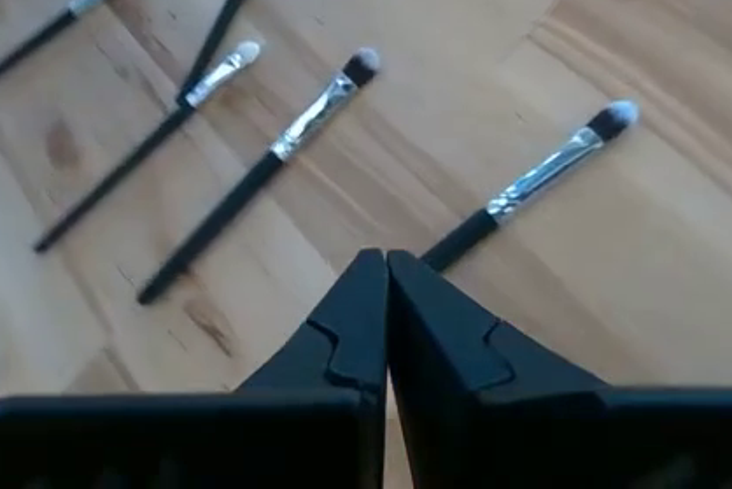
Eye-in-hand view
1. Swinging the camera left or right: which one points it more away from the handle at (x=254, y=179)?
Right
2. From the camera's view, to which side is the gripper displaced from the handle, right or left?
Right
